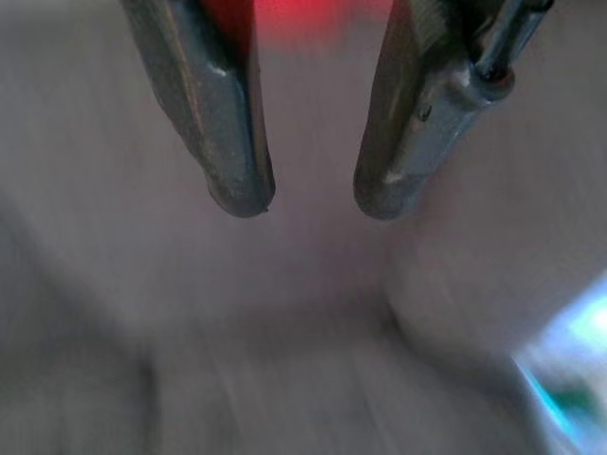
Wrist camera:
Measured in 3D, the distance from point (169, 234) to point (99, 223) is 7.3 cm.
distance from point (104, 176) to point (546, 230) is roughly 42.2 cm
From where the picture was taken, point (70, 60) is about 33.4 cm away.
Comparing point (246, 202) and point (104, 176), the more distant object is point (104, 176).
